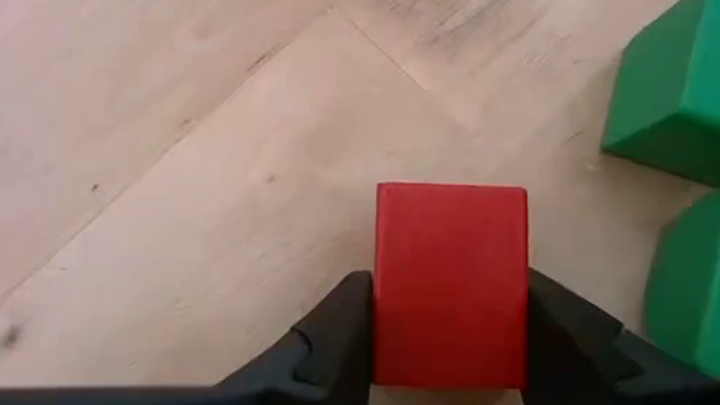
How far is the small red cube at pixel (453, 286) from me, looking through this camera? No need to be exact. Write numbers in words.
Nine centimetres.
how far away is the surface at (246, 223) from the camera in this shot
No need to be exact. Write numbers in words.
Eleven centimetres.
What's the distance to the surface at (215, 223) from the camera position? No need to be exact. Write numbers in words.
Eleven centimetres.
